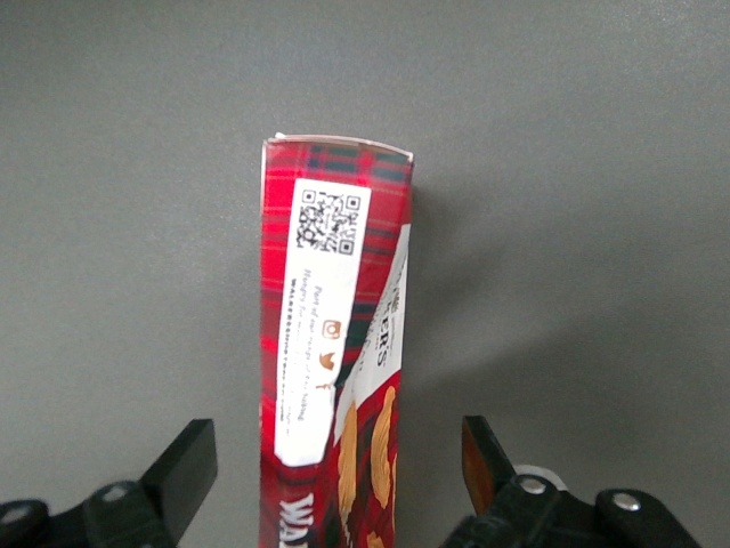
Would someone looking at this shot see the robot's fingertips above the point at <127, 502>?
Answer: yes
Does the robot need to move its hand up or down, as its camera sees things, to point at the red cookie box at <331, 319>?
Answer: up
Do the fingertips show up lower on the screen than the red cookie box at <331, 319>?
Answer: yes
